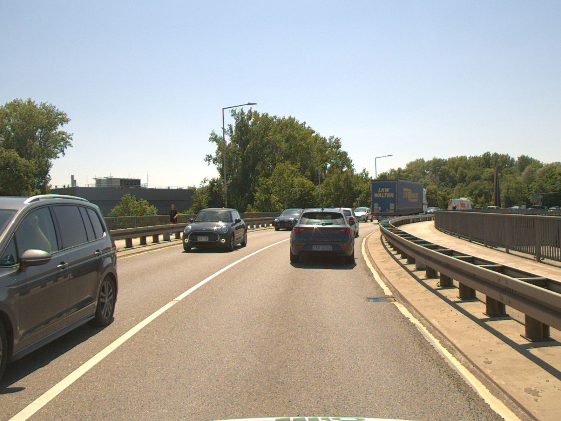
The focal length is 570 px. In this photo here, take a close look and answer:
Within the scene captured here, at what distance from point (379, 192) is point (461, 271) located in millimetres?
46195

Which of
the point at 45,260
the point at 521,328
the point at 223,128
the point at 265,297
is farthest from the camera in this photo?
the point at 223,128

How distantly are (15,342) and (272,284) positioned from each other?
21.5 ft

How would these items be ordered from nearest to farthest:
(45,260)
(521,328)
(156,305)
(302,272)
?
(45,260), (521,328), (156,305), (302,272)

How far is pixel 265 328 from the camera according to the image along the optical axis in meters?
7.19

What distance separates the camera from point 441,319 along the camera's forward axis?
287 inches

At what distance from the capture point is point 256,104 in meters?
41.7

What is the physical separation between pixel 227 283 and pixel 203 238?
8265 mm

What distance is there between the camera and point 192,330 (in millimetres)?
7058

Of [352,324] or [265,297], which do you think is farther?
[265,297]

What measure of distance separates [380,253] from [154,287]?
8.15 meters

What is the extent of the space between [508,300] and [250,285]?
19.6ft

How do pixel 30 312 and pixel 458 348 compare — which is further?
pixel 458 348

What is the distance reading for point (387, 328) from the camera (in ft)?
23.6

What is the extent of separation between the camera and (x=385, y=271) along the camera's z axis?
12767 mm

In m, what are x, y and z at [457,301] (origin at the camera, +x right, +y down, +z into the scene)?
(2.58, 1.28, 8.26)

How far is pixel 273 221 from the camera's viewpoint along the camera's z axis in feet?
143

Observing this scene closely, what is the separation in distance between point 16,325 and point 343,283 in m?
7.17

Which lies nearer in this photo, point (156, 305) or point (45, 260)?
point (45, 260)

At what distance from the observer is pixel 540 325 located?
579 cm

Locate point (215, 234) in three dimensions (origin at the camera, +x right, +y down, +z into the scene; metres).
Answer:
(-2.24, 0.79, 19.43)

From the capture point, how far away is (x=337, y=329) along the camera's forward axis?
712cm

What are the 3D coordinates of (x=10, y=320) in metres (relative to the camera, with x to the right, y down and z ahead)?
(-2.33, 0.91, 4.94)
